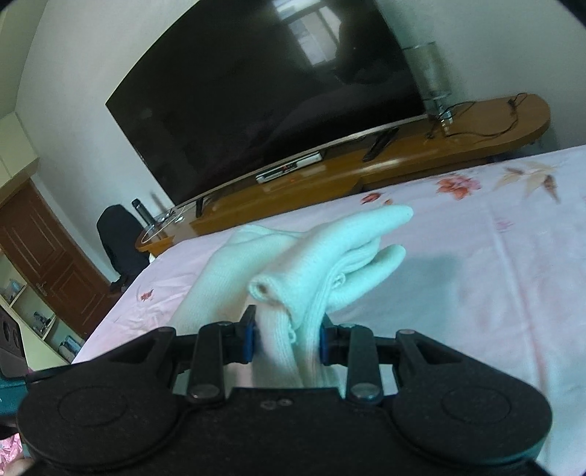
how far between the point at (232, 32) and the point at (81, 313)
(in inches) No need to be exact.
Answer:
123 in
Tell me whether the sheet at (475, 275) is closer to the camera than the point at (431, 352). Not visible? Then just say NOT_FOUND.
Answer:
no
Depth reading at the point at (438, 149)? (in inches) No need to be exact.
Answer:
24 in
